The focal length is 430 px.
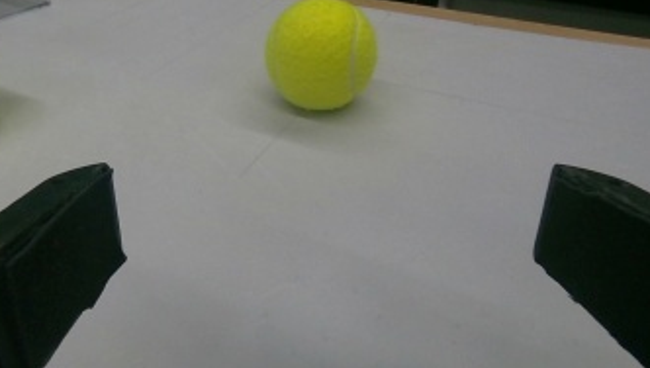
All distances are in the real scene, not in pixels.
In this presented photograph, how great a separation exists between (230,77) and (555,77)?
23.8 centimetres

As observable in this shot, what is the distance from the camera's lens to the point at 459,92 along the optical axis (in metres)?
0.297

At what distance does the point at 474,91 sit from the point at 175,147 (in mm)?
204

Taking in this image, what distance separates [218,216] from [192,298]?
4.4 cm

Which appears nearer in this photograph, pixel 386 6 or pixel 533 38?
pixel 533 38

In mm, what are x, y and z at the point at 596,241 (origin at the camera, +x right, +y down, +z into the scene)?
(48, 10, 81)

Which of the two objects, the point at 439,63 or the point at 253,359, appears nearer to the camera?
the point at 253,359

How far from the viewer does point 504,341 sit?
0.515 ft

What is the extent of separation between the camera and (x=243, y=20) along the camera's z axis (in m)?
0.382

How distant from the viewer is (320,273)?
173 millimetres

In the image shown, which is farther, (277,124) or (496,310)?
(277,124)

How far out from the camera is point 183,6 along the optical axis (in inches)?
16.01

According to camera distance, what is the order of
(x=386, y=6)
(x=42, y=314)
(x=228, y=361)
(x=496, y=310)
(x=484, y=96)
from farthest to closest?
(x=386, y=6) > (x=484, y=96) > (x=496, y=310) > (x=228, y=361) > (x=42, y=314)

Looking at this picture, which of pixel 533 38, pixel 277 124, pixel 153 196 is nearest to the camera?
pixel 153 196

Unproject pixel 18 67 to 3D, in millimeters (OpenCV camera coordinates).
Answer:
(-226, -86, 291)

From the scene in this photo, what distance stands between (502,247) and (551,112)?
138 millimetres

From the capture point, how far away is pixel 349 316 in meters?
0.159

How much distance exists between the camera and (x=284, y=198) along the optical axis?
8.06 inches

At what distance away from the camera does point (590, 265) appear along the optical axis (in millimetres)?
82

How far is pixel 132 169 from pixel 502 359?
0.602 feet

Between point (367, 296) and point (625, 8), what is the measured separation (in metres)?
1.544

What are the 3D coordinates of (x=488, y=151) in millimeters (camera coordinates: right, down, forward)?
(91, -18, 245)

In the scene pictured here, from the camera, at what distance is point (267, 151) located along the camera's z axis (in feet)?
0.761
